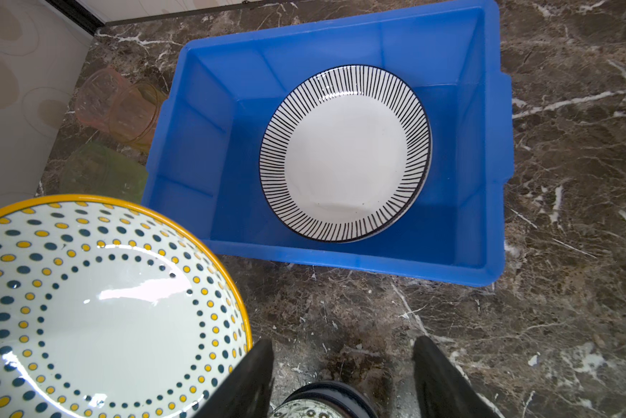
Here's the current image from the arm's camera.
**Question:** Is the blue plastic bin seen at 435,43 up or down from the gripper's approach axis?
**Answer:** up

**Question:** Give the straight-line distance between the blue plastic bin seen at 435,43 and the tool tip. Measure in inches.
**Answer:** 11.5

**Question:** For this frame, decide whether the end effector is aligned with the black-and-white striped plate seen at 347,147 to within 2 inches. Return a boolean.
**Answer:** True

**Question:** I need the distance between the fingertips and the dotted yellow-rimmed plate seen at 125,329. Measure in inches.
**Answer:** 7.7

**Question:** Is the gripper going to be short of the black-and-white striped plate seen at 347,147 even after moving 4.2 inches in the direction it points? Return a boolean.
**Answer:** True

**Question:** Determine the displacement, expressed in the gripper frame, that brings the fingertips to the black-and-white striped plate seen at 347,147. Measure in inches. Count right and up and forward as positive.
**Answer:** 0.3, 0.9, 9.2

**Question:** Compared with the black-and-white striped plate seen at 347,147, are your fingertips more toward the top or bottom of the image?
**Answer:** Bottom

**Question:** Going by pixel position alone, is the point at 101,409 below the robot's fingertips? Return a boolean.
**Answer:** True

